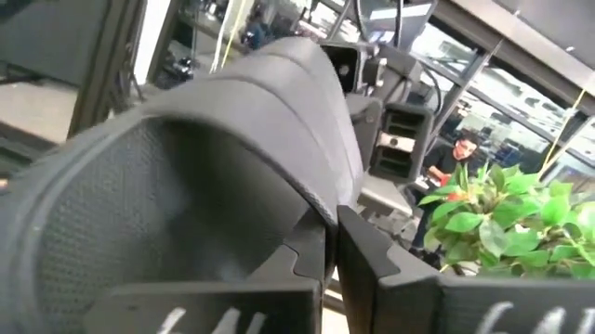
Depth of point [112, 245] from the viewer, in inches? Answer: approx. 4 inches
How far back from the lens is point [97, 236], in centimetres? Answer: approx. 9 centimetres
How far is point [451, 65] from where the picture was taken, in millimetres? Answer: approx. 3525 millimetres
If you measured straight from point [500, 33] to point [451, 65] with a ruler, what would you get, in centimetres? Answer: approx. 54 centimetres
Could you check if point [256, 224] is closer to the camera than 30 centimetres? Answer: yep
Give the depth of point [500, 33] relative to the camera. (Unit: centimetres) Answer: approx. 319 centimetres
